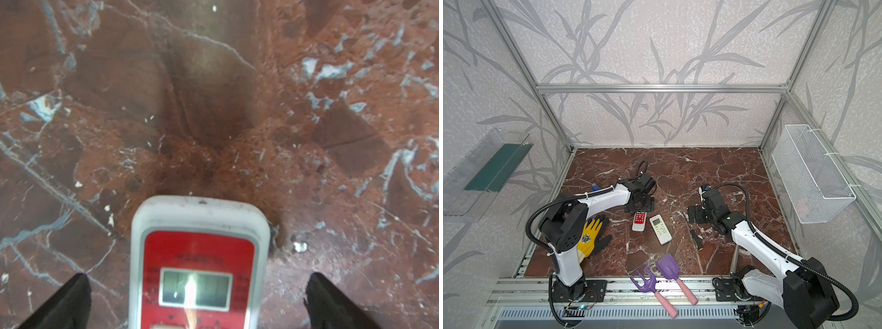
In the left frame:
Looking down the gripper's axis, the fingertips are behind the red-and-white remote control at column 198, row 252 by 0.005 meters.
